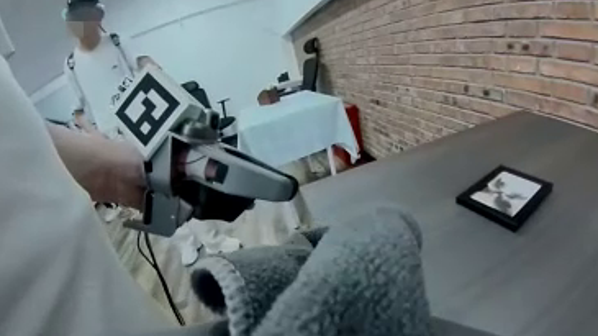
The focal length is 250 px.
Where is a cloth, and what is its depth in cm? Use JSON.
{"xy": [307, 123], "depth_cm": 141.6}
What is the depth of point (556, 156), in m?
0.455
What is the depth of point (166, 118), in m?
0.191
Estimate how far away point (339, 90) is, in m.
2.460
